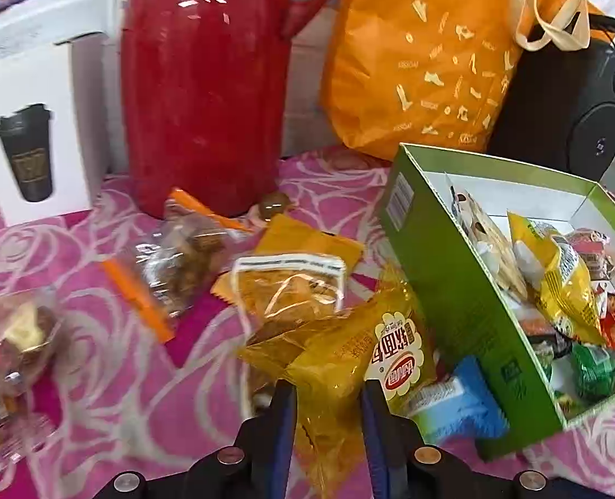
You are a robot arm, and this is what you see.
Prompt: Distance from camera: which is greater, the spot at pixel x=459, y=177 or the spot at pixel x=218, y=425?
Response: Comparing the spot at pixel x=459, y=177 with the spot at pixel x=218, y=425, the object at greater depth is the spot at pixel x=459, y=177.

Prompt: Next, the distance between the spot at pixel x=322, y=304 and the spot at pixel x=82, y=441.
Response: Measured in 3D, the distance from the spot at pixel x=322, y=304 to the spot at pixel x=82, y=441 is 14.9 cm.

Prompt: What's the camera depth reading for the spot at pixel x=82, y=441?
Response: The range from the camera to the spot at pixel x=82, y=441 is 12.6 cm.

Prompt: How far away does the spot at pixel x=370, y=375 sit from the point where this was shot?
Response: The depth of the spot at pixel x=370, y=375 is 12.6 cm.

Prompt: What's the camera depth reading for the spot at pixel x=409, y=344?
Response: The distance between the camera and the spot at pixel x=409, y=344 comes out to 14.1 cm.

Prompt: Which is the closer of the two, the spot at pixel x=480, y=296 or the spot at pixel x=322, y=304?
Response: The nearer to the camera, of the spot at pixel x=480, y=296 and the spot at pixel x=322, y=304, is the spot at pixel x=480, y=296.

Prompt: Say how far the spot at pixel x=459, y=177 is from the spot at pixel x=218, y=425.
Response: Going straight from the spot at pixel x=459, y=177 to the spot at pixel x=218, y=425 covers 25.4 cm.

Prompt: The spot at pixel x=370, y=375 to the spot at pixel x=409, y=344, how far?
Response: The segment joining the spot at pixel x=370, y=375 and the spot at pixel x=409, y=344 has a length of 2.6 cm.

